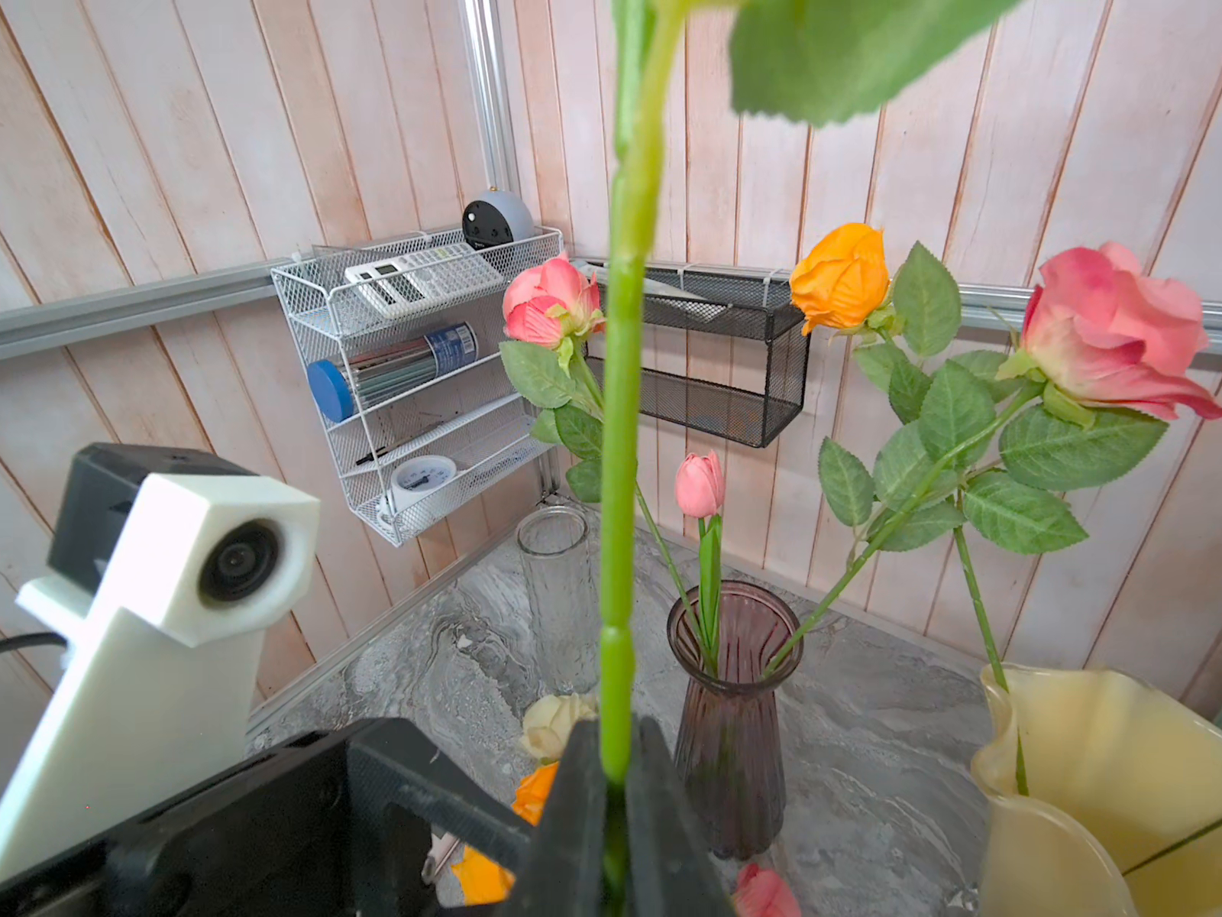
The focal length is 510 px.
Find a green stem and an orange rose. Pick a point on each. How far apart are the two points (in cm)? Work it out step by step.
Green stem: pixel (615, 727), depth ≈ 7.7 cm
Orange rose: pixel (839, 281), depth ≈ 31.9 cm
Gap across the image ≈ 19.5 cm
Depth gap = 31.9 − 7.7 = 24.2 cm
Distance = √(gap across the image² + depth gap²) = √(19.5² + 24.2²) = 31.1 cm
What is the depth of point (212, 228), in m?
0.507
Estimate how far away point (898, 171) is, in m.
0.506
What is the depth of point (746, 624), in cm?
40.7
